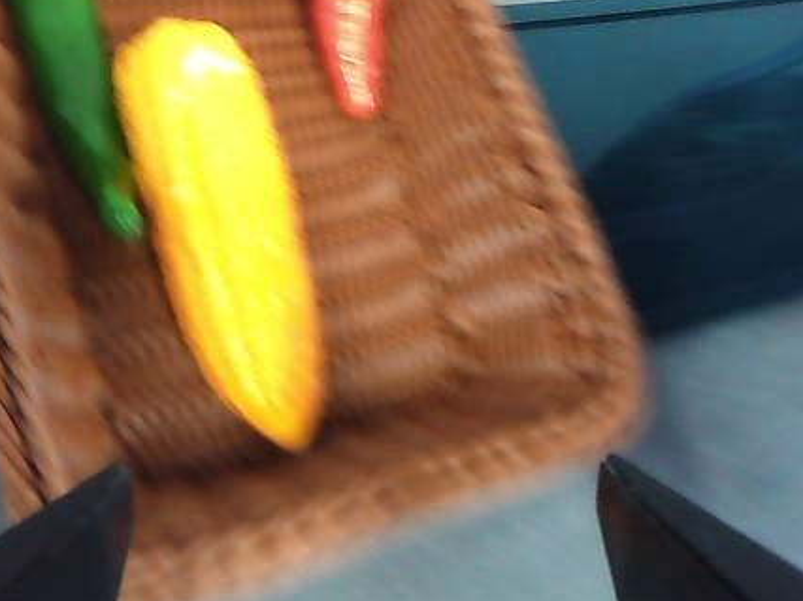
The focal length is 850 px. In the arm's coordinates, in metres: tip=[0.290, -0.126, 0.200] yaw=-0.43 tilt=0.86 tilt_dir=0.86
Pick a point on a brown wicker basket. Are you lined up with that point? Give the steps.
Brown wicker basket: pixel (481, 343)
Where the gripper would land if lowered straight down: (241, 581)
Error right in the image ~ 0.091 m
Error up in the image ~ 0.090 m
Image right, in the arm's axes = (cos(yaw), sin(yaw)) = (cos(-0.43), sin(-0.43)) = (0.909, -0.417)
Image up, in the arm's axes = (-sin(yaw), cos(yaw)) = (0.417, 0.909)
Move = error right * image right + error up * image up = 0.091 * (0.909, -0.417) + 0.090 * (0.417, 0.909) = (0.120, 0.044) m
Goal = tip + move = (0.290, -0.126) + (0.120, 0.044) = (0.410, -0.082) m
Distance to move = sqrt(0.120**2 + 0.044**2) = 0.128 m
Lined up (within 0.02 m)? 0.128 >= 0.02, so no
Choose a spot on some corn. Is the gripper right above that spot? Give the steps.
Corn: pixel (210, 164)
Where the gripper would land if lowered straight down: (241, 581)
Error right in the image ~ -0.018 m
Error up in the image ~ 0.123 m
Image right, in the arm's axes = (cos(yaw), sin(yaw)) = (cos(-0.43), sin(-0.43)) = (0.909, -0.417)
Image up, in the arm's axes = (-sin(yaw), cos(yaw)) = (0.417, 0.909)
Move = error right * image right + error up * image up = -0.018 * (0.909, -0.417) + 0.123 * (0.417, 0.909) = (0.035, 0.119) m
Goal = tip + move = (0.290, -0.126) + (0.035, 0.119) = (0.325, -0.007) m
Distance to move = sqrt(0.035**2 + 0.119**2) = 0.124 m
Lined up (within 0.02 m)? 0.124 >= 0.02, so no
